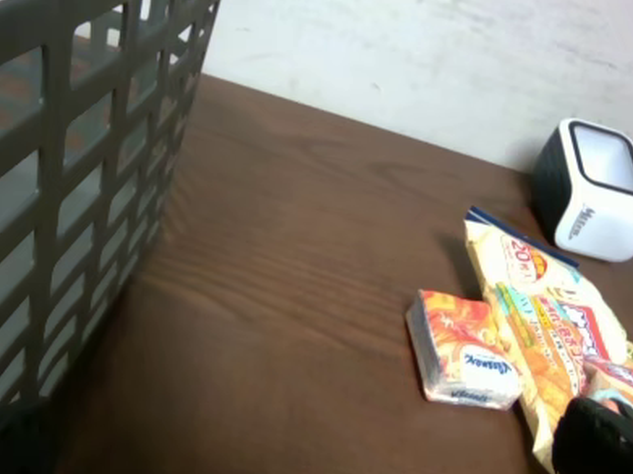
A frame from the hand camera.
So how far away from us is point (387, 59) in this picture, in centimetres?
56.9 centimetres
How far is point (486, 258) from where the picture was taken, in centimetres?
38.9 centimetres
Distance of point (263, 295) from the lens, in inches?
13.6 inches
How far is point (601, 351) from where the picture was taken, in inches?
13.4 inches
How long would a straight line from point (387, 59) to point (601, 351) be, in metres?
0.366 metres
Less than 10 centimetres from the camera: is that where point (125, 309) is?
no
